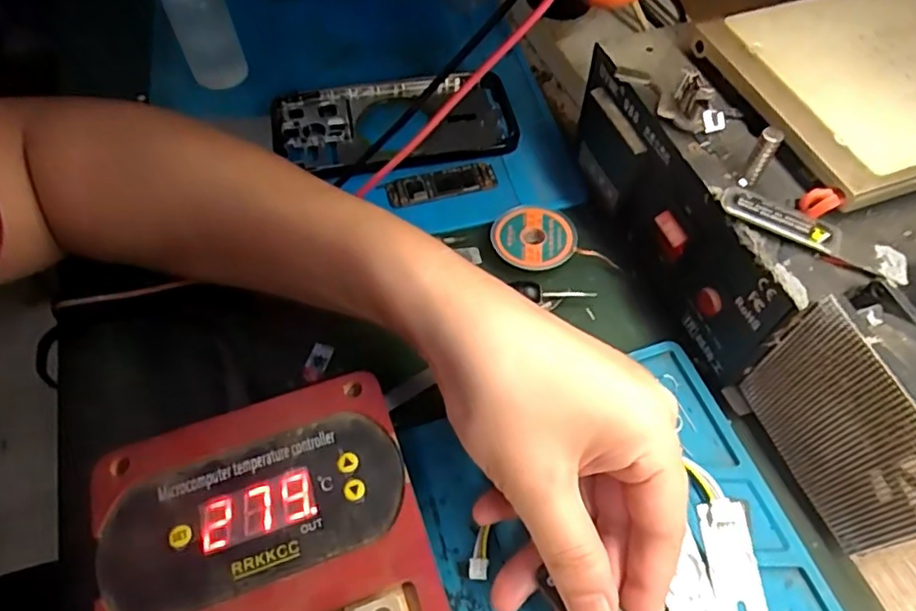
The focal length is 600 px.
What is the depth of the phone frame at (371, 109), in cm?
37.6
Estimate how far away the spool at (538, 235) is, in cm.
33.0
